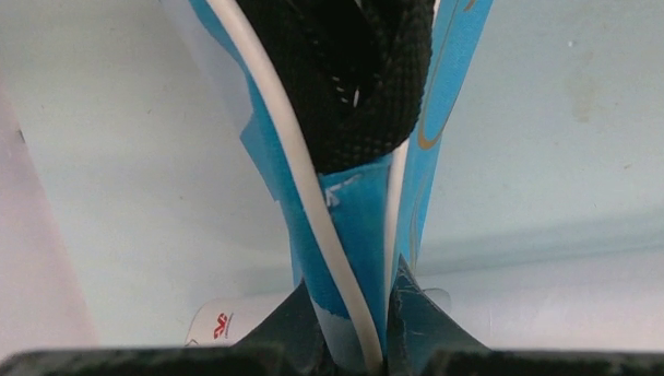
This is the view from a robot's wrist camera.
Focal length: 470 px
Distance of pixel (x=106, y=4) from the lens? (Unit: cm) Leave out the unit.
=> 38.3
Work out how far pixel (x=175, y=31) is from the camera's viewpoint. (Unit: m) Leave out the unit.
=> 0.354
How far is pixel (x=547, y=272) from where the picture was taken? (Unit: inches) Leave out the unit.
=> 9.3
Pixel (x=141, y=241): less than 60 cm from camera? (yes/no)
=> Yes
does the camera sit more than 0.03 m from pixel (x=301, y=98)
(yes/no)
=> Yes
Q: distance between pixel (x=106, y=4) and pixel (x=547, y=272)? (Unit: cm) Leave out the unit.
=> 37.3
